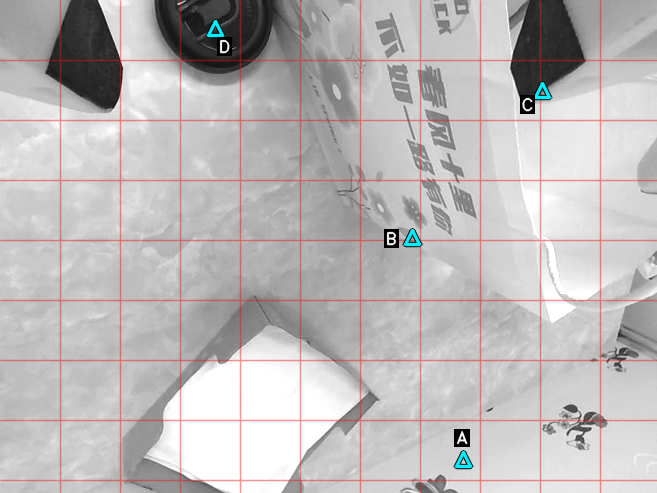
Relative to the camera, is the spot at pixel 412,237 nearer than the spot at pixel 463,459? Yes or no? Yes
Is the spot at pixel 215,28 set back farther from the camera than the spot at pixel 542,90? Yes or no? Yes
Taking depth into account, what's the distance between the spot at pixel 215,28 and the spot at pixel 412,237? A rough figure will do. ~23 centimetres
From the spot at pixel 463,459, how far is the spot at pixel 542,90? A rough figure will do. ~67 centimetres
